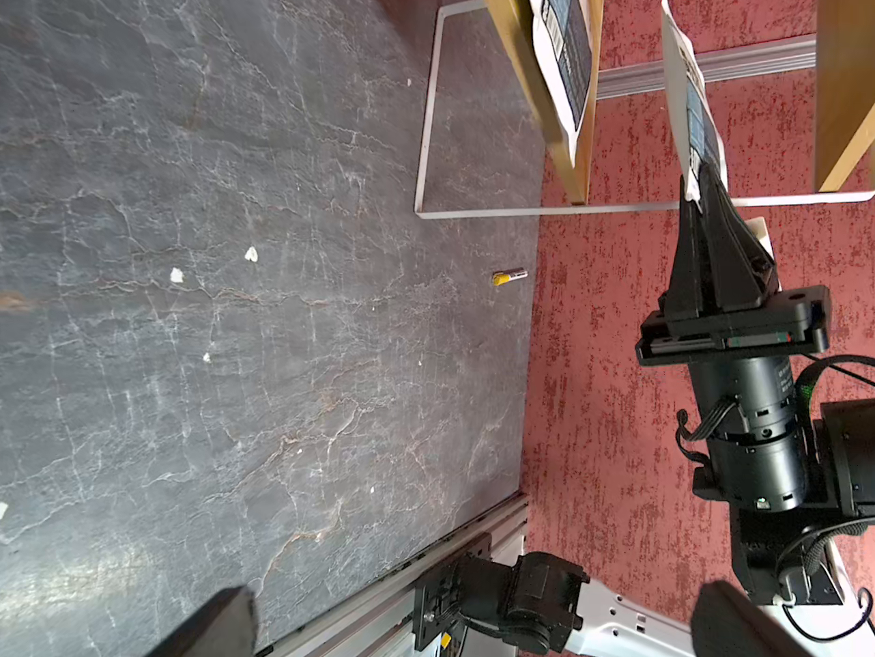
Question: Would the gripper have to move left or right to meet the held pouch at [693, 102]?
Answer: right

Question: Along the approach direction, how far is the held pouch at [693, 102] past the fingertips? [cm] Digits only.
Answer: 22.9

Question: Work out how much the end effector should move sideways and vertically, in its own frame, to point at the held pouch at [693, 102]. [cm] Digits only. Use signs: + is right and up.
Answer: [12.4, 8.5]

